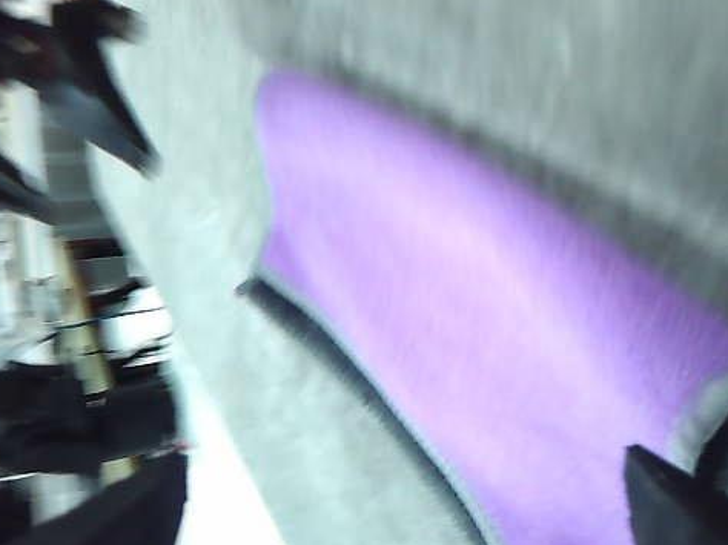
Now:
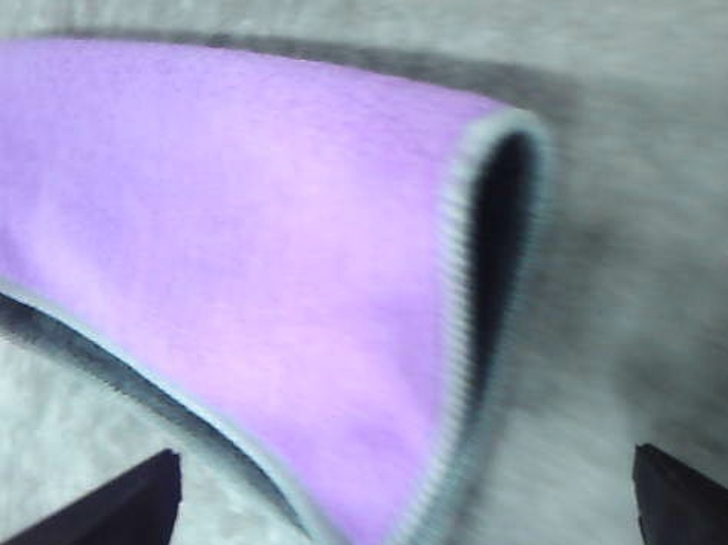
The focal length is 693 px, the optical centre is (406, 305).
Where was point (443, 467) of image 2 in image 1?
out of view
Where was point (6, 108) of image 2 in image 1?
[286, 141]
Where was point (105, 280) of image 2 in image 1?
[360, 309]
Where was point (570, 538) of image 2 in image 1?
out of view
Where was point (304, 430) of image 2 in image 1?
[520, 516]
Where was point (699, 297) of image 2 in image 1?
out of view
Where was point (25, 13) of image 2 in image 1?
[297, 31]
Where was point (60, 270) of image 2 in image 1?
[324, 285]
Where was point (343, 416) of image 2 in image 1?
[555, 525]
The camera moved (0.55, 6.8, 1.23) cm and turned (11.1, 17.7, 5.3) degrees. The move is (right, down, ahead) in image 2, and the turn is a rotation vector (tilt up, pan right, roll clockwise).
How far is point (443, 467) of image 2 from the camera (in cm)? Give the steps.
In image 1: out of view, so can't triangulate
Depth by eye ≈ 14.2 cm
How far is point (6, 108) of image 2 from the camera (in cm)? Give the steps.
In image 1: (286, 141)
Lens distortion: small
With the camera's turn undone = (286, 141) rotated by (-11.1, -17.7, -5.3) degrees = (41, 292)
Disparity in y = 292 − 108 = 184 px
Pixels from centre = 292 − 305 = -13 px
Depth = (focal length × move down − pixels from centre × move ahead) / disparity = (693 × 6.8 − (-13) × 1.23) / 184 = (4712.4 − (-15.99)) / 184 = 4728.39 / 184 = 25.7 cm
